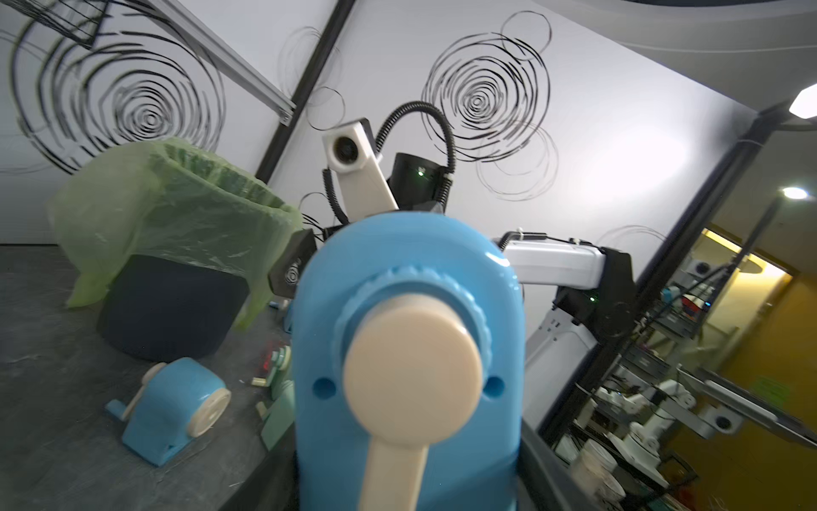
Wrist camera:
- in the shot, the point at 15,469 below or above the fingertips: below
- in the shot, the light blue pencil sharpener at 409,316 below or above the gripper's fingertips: above
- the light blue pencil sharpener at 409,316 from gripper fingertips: 54 mm
